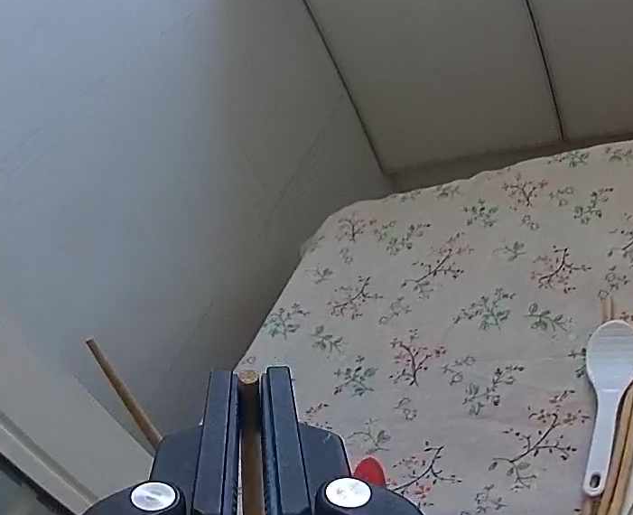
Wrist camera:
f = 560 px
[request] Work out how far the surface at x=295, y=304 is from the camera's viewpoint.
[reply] 561 millimetres
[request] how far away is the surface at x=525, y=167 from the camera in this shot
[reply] 574 millimetres
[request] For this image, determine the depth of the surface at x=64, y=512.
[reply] 338 millimetres
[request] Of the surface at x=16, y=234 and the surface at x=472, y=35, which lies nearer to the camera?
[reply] The surface at x=16, y=234
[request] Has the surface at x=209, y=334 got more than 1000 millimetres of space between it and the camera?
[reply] Nope
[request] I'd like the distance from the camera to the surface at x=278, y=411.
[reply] 107 millimetres
